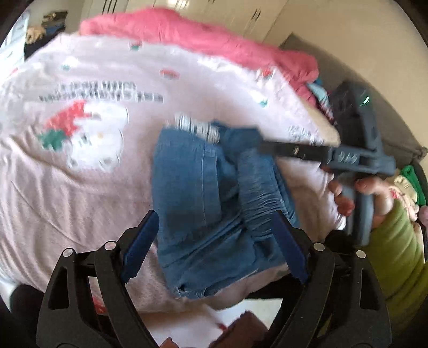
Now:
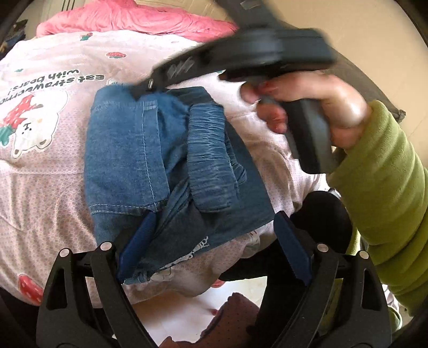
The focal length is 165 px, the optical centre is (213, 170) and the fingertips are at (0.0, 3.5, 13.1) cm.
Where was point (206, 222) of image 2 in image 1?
[256, 249]
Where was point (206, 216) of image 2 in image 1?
[256, 244]
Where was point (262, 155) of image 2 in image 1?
[300, 197]
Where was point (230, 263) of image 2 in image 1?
[262, 285]
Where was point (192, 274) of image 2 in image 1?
[234, 292]
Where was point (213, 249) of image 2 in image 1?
[255, 274]
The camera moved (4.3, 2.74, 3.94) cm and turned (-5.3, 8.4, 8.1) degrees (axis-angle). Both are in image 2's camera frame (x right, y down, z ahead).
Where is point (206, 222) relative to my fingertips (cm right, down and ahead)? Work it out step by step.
Same point in image 1: (256, 249)
Lens distortion: too large to triangulate
Estimated depth ≈ 12.3 cm
Right of the camera = (x − centre x) × depth / focal length = (206 − 213) × 12.3 / 165 = -0.5 cm
Down from the camera = (y − centre y) × depth / focal length = (222 − 170) × 12.3 / 165 = 3.9 cm
Offset = (right, down, depth) − fingertips = (-0.5, 3.9, 12.3) − (0.0, 3.5, 13.1) = (-0.5, 0.4, -0.8) cm
Between the fingers? yes
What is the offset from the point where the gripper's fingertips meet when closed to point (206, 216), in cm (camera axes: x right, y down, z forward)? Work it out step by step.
Same point in image 1: (256, 244)
Lens distortion: too large to triangulate
Estimated depth ≈ 12.3 cm
Right of the camera = (x − centre x) × depth / focal length = (206 − 213) × 12.3 / 165 = -0.5 cm
Down from the camera = (y − centre y) × depth / focal length = (216 − 170) × 12.3 / 165 = 3.4 cm
Offset = (right, down, depth) − fingertips = (-0.5, 3.4, 12.3) − (0.0, 3.5, 13.1) = (-0.5, -0.1, -0.8) cm
Between the fingers? yes
